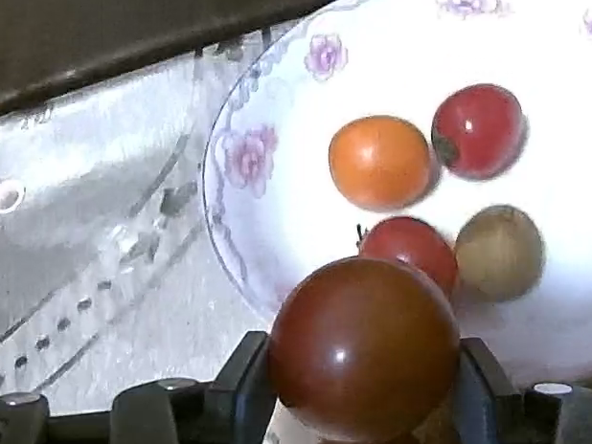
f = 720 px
To spot the dark red tomato at column 478, row 128 near the beginning of an edge-to-edge sweep of the photo, should the sweep begin at the left or right edge?

right

In which direction, rightward or leftward from the camera, would a sideways sweep of the brown fruit at column 366, row 335 bring it into contact with the dark red tomato at column 478, row 128?

rightward

Starting a slow downward pan at the top of the picture, which would a viewer see before the other: the brown fruit at column 366, row 335 or the dark red tomato at column 478, row 128?

the dark red tomato

